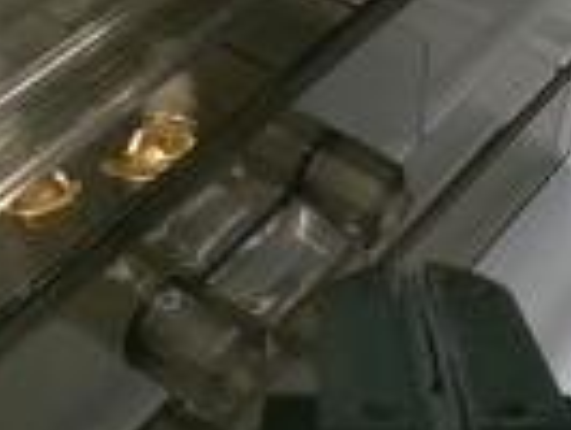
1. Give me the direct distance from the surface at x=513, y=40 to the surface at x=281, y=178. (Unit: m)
About 0.078 meters, straight-line.
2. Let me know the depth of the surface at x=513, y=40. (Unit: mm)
I'd say 162 millimeters.
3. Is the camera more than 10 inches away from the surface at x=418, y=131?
No
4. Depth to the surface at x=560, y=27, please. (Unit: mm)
It's about 179 millimeters away.
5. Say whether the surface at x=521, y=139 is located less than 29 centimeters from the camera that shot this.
Yes
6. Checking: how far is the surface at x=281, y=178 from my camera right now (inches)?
Close to 4.0 inches.
